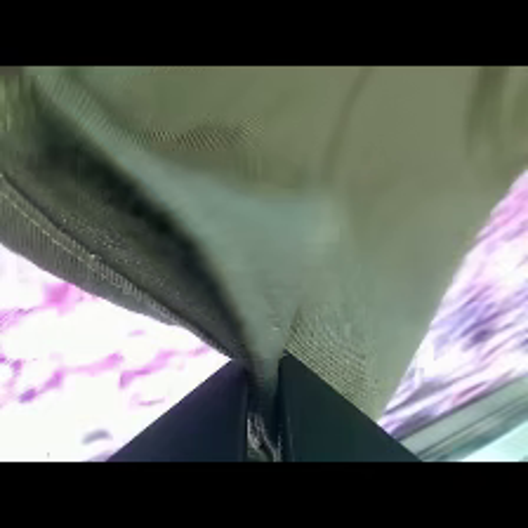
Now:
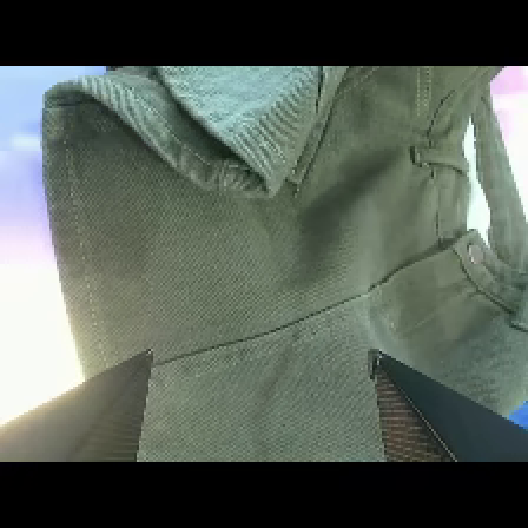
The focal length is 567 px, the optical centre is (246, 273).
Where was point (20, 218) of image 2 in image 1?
out of view
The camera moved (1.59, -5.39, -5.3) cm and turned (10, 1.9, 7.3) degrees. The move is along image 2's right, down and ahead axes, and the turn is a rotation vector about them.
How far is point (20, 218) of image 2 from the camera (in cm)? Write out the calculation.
In image 1: out of view, so can't triangulate
Estimated depth ≈ 25.6 cm
